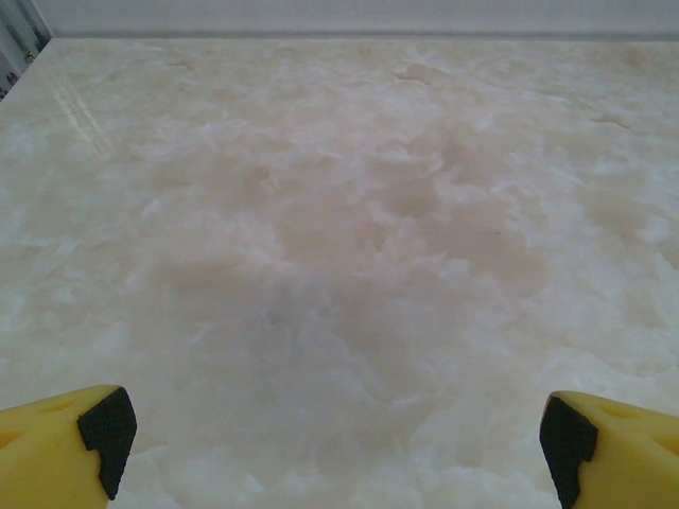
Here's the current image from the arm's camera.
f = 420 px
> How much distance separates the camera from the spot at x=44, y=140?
33.3 cm
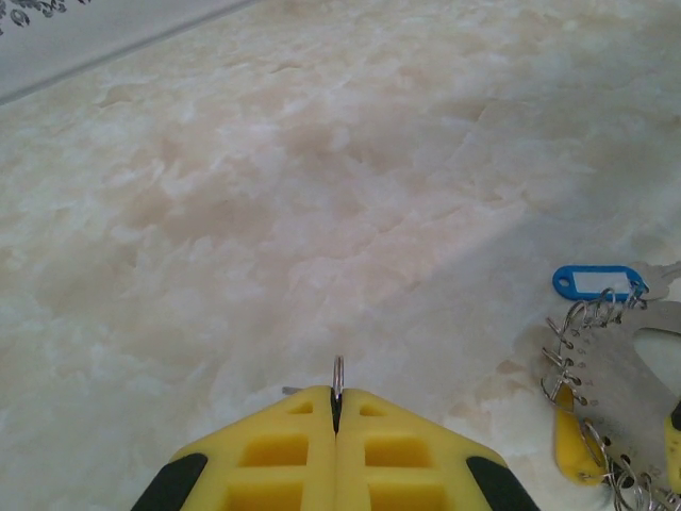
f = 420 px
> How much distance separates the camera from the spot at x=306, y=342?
24.7 cm
